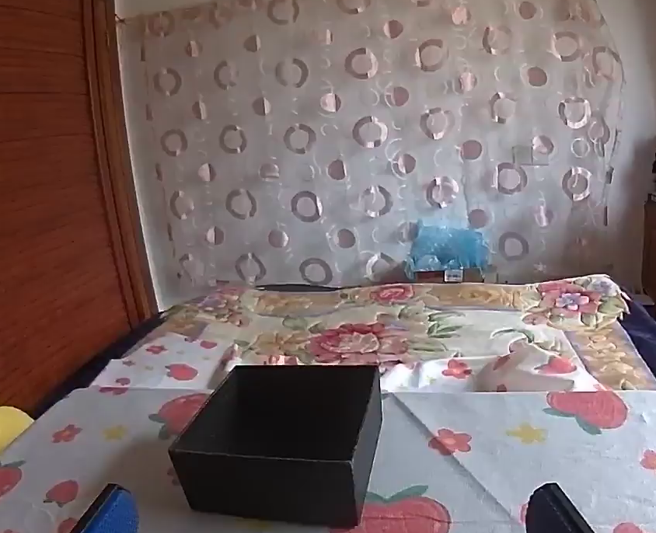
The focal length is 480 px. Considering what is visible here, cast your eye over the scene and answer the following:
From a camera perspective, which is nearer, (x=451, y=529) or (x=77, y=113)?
(x=451, y=529)

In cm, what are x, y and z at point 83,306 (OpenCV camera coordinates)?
(-68.1, 8.8, 121.4)

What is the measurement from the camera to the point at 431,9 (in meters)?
1.903

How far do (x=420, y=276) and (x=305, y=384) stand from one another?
67.71 inches

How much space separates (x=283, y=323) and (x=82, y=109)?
89.6 centimetres

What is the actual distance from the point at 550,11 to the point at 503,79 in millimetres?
429

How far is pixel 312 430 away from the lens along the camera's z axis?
0.380 m

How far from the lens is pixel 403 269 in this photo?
2.221 meters

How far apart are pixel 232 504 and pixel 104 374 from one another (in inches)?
32.82

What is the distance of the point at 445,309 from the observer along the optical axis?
135.6 cm

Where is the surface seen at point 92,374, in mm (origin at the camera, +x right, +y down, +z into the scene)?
(-583, 246, 1056)

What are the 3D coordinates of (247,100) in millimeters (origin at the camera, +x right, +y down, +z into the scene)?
(-373, -795, 2156)

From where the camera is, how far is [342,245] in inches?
88.78

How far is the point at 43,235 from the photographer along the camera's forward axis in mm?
1076

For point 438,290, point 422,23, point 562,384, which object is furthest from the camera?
point 422,23

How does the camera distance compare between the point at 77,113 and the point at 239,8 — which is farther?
the point at 239,8

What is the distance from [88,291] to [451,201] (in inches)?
61.76

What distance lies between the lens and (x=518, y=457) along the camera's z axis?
0.322m

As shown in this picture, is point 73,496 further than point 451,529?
Yes

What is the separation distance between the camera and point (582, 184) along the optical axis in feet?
6.323

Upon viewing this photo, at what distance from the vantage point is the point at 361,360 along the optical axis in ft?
3.711

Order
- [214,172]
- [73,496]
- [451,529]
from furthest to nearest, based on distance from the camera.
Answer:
1. [214,172]
2. [73,496]
3. [451,529]

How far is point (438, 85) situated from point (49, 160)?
158.8 cm
